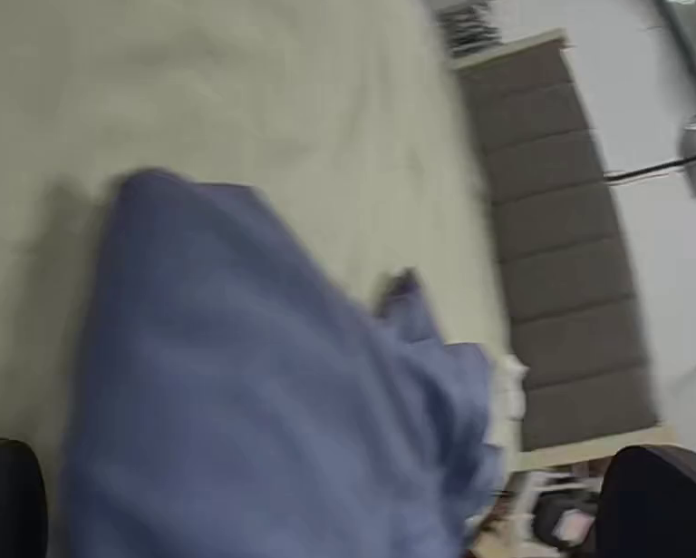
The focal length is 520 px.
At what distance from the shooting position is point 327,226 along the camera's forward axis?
0.251m

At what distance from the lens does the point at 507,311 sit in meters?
1.243

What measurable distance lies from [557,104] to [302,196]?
52.54 inches

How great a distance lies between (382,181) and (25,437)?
0.315 m

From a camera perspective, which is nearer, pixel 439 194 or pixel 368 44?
pixel 368 44

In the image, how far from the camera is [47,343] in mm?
93

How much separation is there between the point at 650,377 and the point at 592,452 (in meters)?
0.220

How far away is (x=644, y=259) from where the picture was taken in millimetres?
6434

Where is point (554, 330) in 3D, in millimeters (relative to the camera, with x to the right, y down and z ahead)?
(498, 135, 1190)

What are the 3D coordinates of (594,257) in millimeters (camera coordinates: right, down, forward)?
(612, -40, 1193)

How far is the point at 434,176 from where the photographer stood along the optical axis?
612 mm

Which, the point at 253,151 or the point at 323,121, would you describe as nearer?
the point at 253,151

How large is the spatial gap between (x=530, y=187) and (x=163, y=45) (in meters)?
1.287

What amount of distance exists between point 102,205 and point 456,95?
1292 mm

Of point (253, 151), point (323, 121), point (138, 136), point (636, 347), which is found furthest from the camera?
point (636, 347)

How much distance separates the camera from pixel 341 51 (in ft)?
1.093

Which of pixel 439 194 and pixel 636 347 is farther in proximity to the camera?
pixel 636 347

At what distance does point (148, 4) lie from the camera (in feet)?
0.445

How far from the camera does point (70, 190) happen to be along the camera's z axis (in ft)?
0.341

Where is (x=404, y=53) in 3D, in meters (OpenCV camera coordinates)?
(0.074, -0.282, 0.602)

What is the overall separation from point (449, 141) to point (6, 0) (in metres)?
0.830

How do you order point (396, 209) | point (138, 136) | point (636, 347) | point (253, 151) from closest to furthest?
1. point (138, 136)
2. point (253, 151)
3. point (396, 209)
4. point (636, 347)

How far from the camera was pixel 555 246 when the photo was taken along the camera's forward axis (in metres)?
1.236
